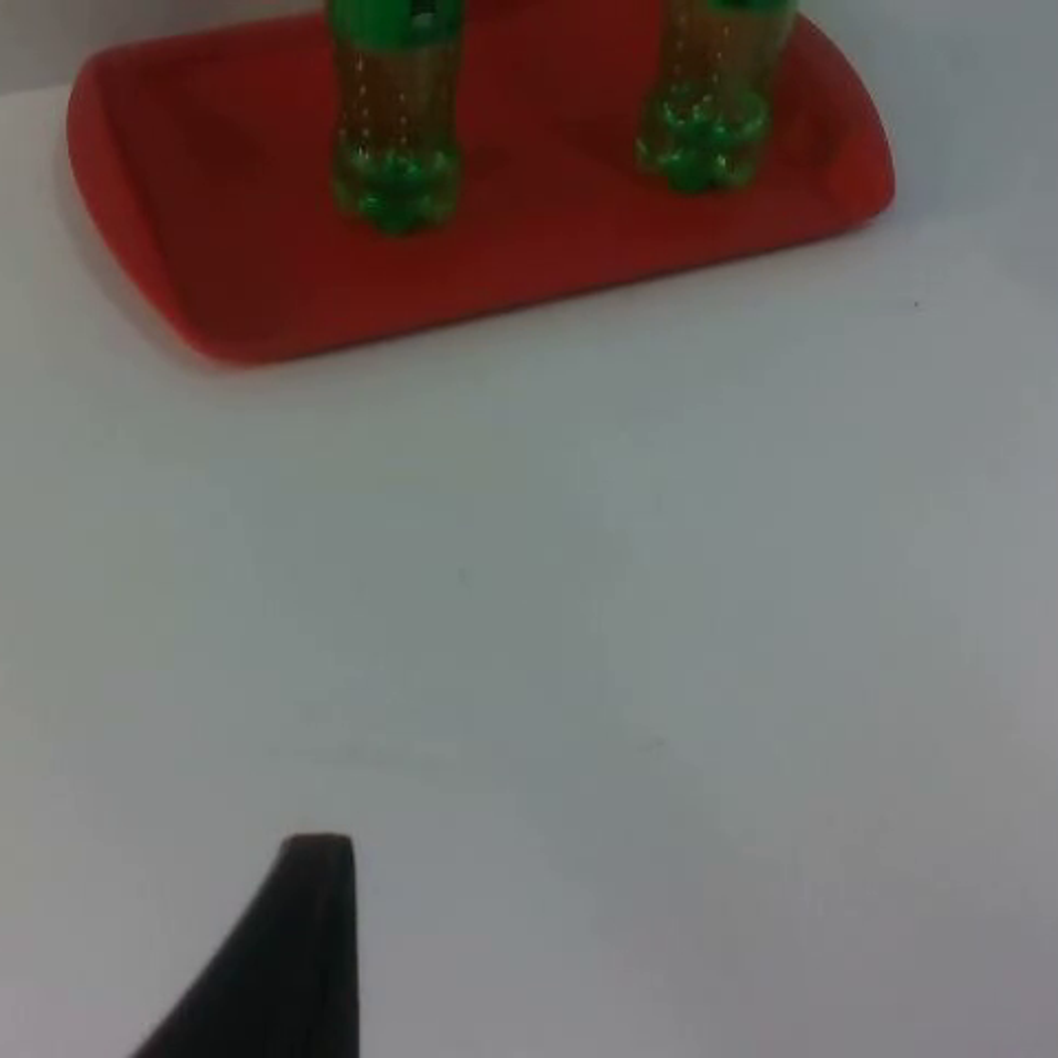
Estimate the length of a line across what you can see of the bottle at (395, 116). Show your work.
Actual size ~ 5.1 cm
Opposite edges: (338, 116), (452, 116)
Size in the image = 452 - 338 = 114 px
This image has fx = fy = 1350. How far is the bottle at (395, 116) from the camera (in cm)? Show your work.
Depth = focal length * actual size / size in the image = 1350 * 5.1 / 114 = 60.4 cm
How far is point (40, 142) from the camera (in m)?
0.69
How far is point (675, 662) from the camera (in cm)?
48.6
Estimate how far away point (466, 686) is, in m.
0.48
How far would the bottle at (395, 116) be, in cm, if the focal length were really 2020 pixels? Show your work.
Depth = focal length * actual size / size in the image = 2020 * 5.1 / 114 = 90.4 cm
